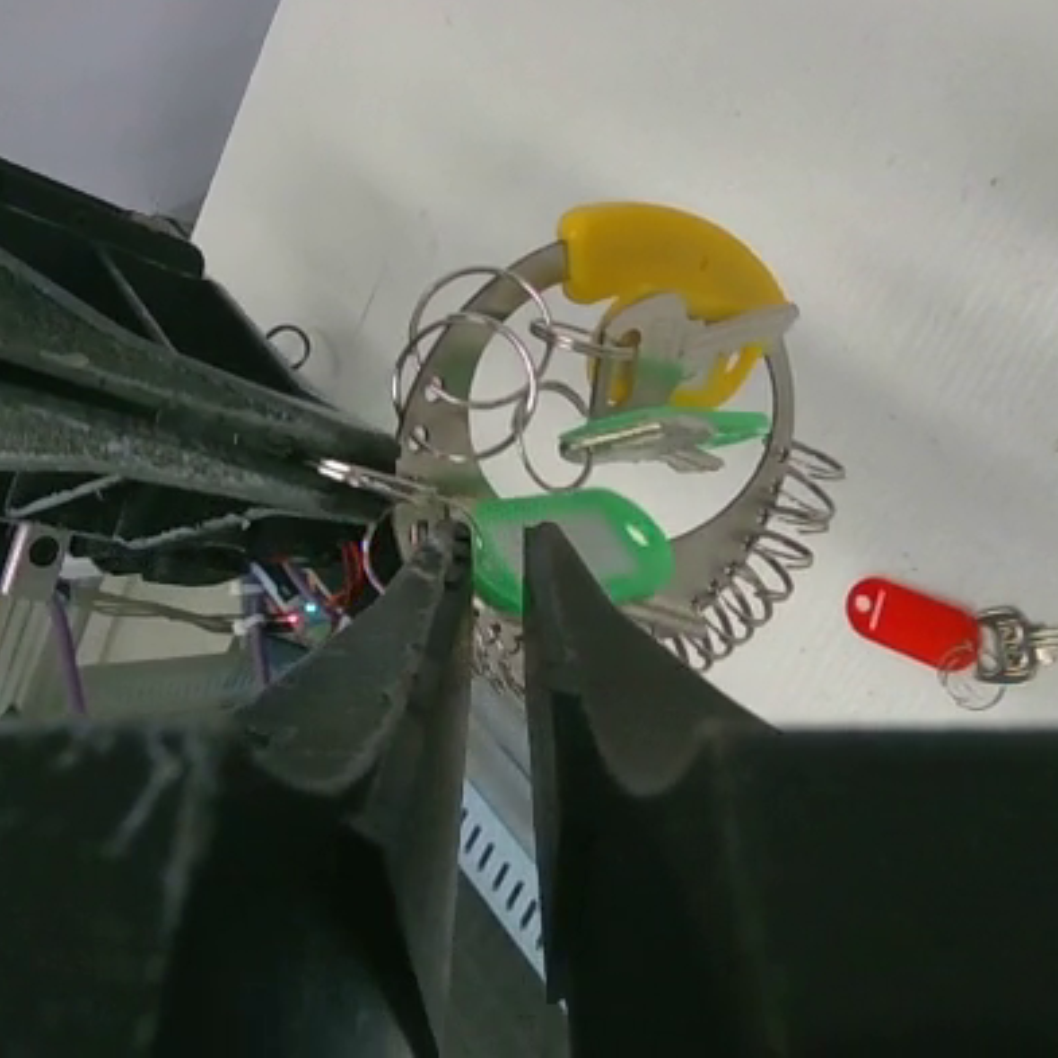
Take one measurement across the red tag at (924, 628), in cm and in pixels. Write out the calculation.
Physical size ≈ 4.5 cm
Opposite edges: (849, 600), (975, 648)
Apparent size = sqrt((975 - 849)^2 + (648 - 600)^2) = 135 px
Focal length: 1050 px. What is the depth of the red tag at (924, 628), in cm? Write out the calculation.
Depth = focal length * physical size / apparent size = 1050 * 4.5 / 135 = 35.0 cm
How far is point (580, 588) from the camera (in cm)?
11.4
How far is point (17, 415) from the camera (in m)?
0.148
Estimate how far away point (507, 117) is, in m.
0.522
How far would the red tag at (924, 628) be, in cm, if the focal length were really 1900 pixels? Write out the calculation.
Depth = focal length * physical size / apparent size = 1900 * 4.5 / 135 = 63.3 cm
